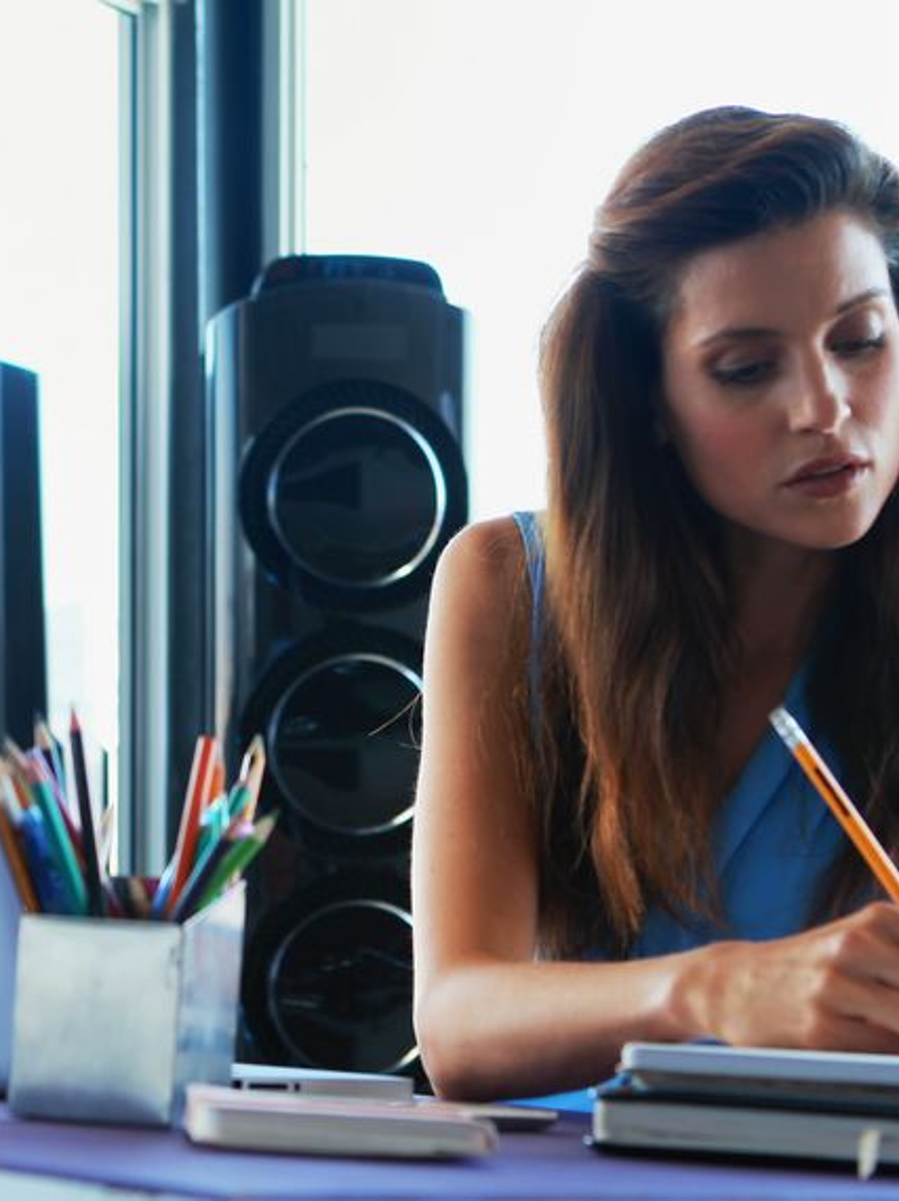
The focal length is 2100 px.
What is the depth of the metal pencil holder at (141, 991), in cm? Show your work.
Edges: (239, 884), (13, 1113)
True span ≈ 13.4 cm
Span in pixels = √((239 - 13)² + (1113 - 884)²) = 322 px
Depth = focal length · true span / span in pixels = 2100 · 13.4 / 322 = 87.4 cm
